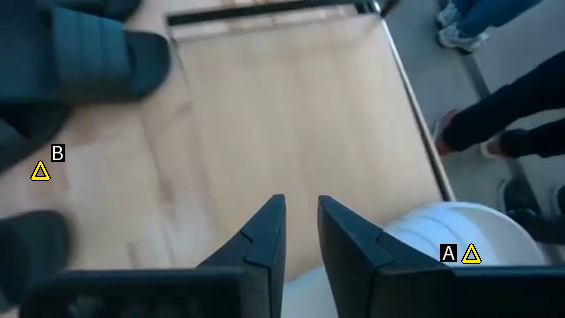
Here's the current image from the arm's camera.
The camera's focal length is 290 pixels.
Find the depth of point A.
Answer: Roughly 192 millimetres.
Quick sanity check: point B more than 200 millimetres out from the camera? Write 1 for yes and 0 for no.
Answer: 1
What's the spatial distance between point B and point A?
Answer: Approximately 444 millimetres.
